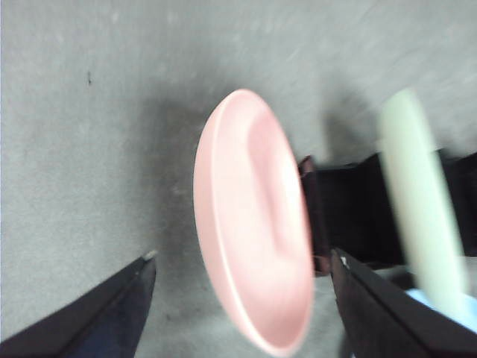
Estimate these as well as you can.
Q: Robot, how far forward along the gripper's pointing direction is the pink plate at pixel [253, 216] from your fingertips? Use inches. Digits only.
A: 6.4
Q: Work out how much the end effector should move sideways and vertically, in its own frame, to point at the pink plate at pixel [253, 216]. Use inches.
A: right 0.3; down 2.5
